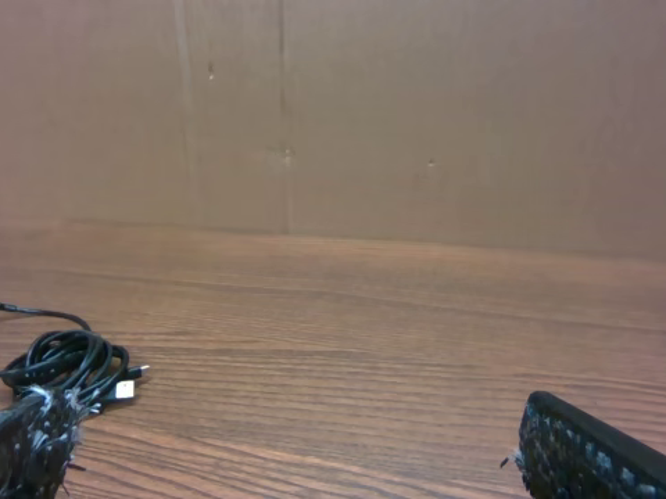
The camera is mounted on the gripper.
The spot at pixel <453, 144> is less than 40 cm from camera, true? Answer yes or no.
no
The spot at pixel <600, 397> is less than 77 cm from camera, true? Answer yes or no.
yes
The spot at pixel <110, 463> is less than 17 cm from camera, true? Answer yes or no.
no
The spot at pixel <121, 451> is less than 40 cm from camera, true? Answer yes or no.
yes
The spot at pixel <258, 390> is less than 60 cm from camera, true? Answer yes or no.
yes
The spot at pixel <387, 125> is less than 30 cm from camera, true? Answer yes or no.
no
